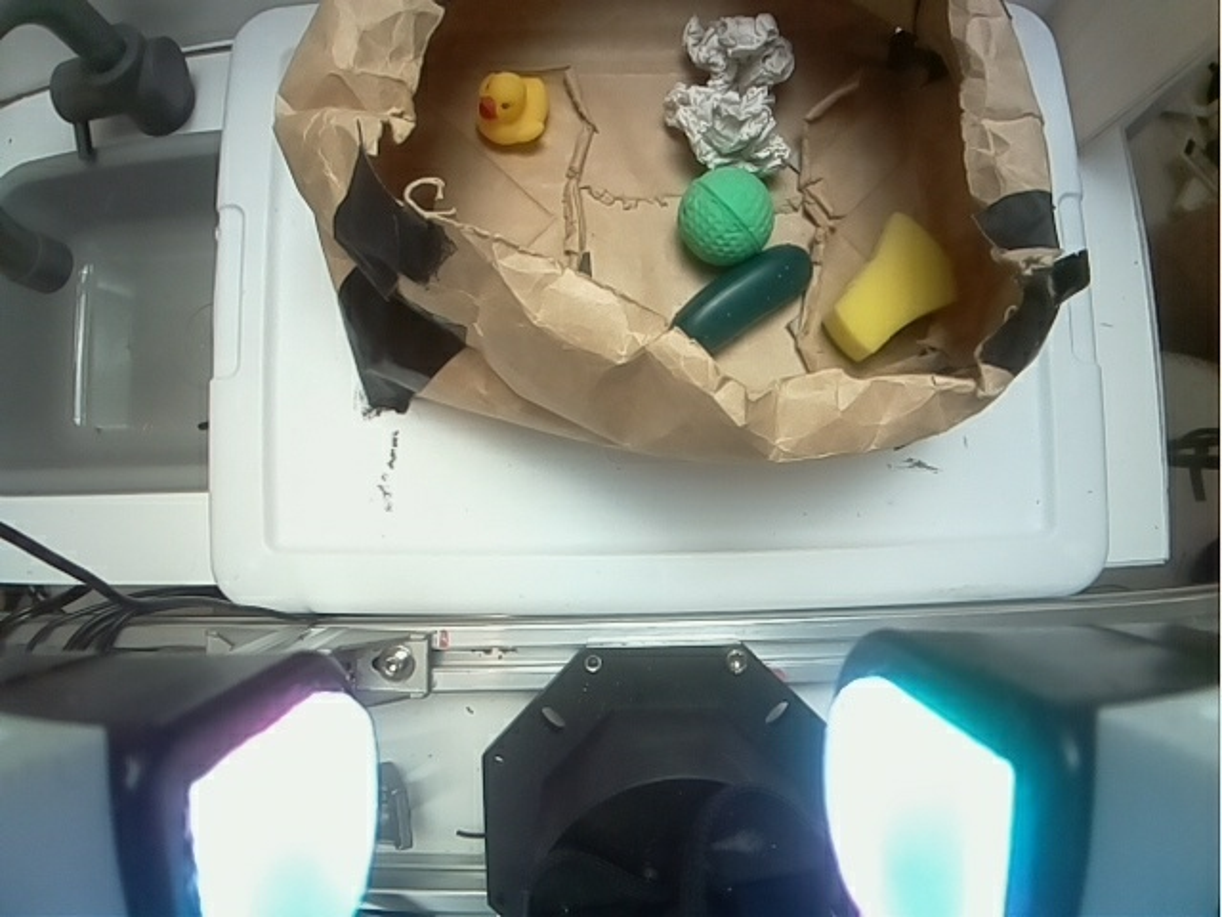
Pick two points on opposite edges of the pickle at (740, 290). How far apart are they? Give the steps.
Physical size ≈ 2.6 cm
Edges: (727, 270), (761, 321)
Size in pixels = √((761 - 727)² + (321 - 270)²) = 61 px
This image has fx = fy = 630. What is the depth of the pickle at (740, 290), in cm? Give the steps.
Depth = focal length × physical size / size in pixels = 630 × 2.6 / 61 = 26.9 cm
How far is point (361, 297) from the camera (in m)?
0.22
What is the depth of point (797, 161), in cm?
28.0
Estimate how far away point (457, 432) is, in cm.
26.6
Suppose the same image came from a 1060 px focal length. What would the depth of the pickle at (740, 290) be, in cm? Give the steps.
Depth = focal length × physical size / size in pixels = 1060 × 2.6 / 61 = 45.2 cm
